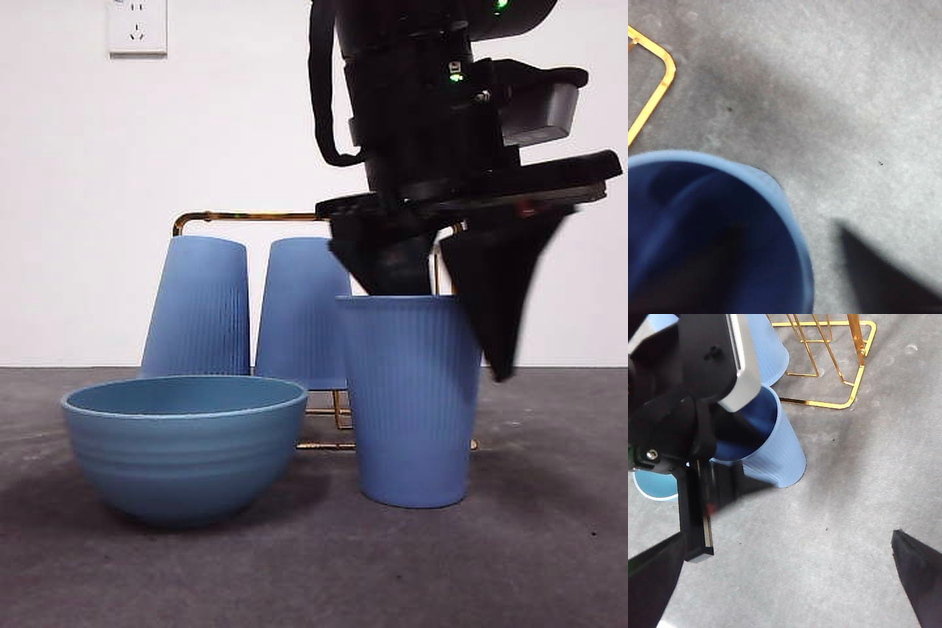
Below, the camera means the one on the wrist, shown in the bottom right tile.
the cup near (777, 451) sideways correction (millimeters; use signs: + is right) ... -11
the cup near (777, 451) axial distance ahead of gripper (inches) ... 6
